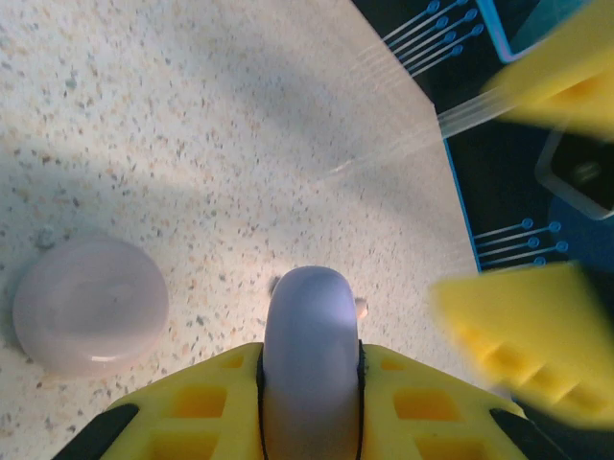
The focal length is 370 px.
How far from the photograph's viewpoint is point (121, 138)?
17.0 centimetres

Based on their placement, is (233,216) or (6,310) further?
(233,216)

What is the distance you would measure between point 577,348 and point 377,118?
38.8 cm

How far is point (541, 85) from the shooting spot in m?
0.075

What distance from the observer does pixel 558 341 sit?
116 millimetres

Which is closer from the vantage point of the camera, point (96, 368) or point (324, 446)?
point (324, 446)

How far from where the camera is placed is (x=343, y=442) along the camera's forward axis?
6.8 centimetres

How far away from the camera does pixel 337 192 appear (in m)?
0.321

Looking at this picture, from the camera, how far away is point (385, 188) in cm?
41.2

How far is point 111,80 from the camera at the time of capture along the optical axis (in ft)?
0.575

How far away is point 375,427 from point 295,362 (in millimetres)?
18

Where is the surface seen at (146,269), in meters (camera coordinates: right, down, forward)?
(-0.060, 0.015, 0.140)

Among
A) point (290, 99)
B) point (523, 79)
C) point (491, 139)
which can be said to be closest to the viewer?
point (523, 79)

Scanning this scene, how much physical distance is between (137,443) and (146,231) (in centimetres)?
12.5

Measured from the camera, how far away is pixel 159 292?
0.142 meters

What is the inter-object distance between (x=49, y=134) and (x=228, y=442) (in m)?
0.145

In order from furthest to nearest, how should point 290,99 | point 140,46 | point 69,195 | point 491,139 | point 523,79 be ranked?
point 491,139
point 290,99
point 140,46
point 69,195
point 523,79

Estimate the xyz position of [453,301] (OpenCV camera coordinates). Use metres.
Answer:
(0.050, 0.025, 0.127)

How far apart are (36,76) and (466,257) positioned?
1.969ft

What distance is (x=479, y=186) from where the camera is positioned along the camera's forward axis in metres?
0.748

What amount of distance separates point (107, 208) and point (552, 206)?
724 millimetres

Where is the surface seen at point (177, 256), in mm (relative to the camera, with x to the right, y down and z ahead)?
(-61, 13, 176)

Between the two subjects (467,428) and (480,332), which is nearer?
(467,428)
